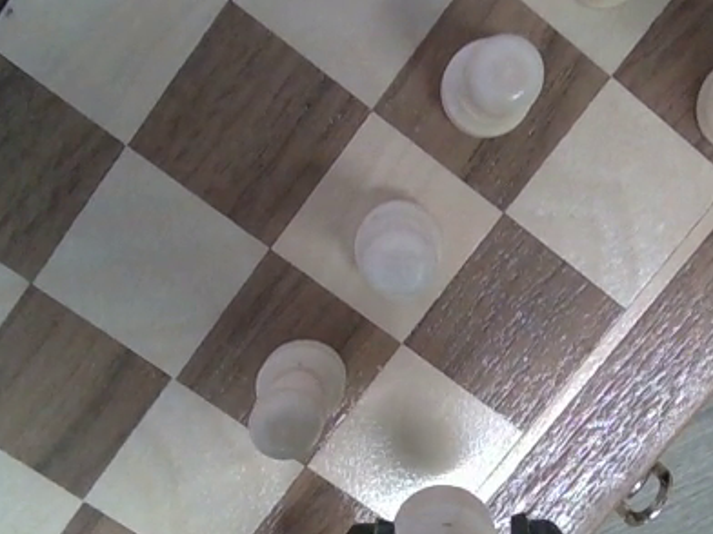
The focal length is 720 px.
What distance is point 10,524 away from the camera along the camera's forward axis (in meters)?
0.143

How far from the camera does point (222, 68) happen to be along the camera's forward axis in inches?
5.01

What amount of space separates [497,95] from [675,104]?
1.75 inches

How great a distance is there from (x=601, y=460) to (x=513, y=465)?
17 millimetres

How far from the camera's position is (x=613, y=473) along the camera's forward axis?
13.4 centimetres

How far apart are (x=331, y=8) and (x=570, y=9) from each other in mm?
41

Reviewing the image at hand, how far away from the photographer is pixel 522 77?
0.322 feet

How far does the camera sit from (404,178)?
0.128 metres

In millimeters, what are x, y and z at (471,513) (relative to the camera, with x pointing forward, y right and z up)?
(105, 17, -37)

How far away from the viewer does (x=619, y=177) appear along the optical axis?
125 mm

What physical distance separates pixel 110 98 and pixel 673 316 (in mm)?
109

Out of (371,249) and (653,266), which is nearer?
(371,249)

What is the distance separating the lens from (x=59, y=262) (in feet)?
0.441

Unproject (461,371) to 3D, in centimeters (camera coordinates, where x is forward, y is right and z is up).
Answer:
(13.3, 2.0, -2.0)

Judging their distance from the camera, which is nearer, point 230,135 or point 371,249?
point 371,249

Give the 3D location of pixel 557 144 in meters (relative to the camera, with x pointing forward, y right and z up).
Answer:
(0.125, 0.036, 0.022)

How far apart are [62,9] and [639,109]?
100 millimetres

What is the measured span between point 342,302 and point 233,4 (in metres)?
0.054

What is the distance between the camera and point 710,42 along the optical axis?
0.121 m

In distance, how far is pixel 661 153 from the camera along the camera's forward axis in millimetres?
124
